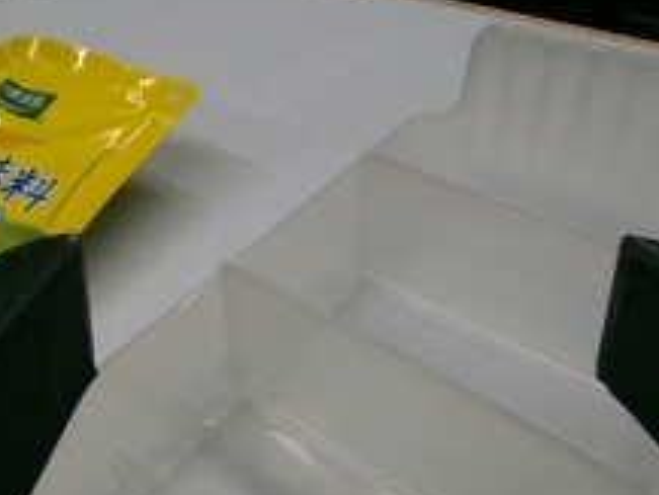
Find the distance between the point at (150, 89) and the camera. Depth: 313 mm.
How far back from the lens is the point at (144, 426)? Around 200 mm.
Seen from the camera, which is farther off, the point at (630, 299) or the point at (302, 444)? I'd go with the point at (302, 444).
Need depth of the point at (208, 302) from the camera. 200 mm, roughly.
Of the point at (596, 83) and the point at (362, 393), which is a longer way from the camera? The point at (596, 83), by depth.
